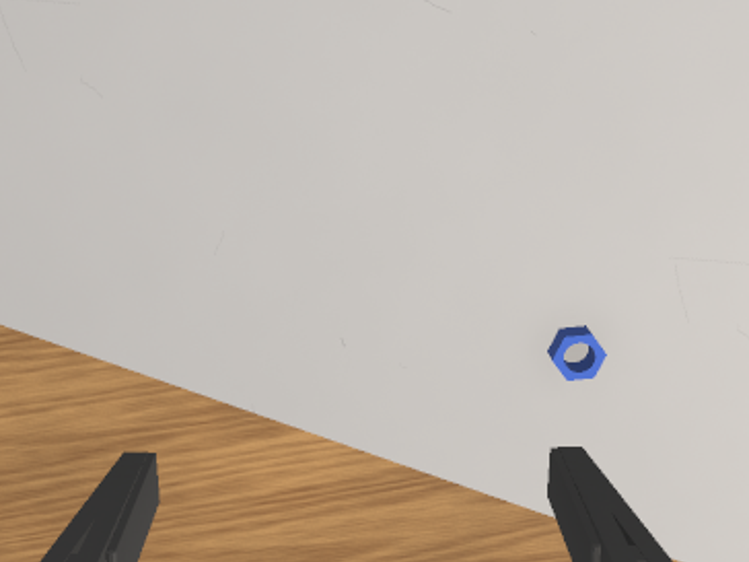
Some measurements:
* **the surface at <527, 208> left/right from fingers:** 1.8in to the right
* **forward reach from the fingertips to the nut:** 3.4in
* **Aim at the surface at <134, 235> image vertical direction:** up
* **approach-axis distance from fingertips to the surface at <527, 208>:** 3.6in
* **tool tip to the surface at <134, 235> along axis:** 3.7in
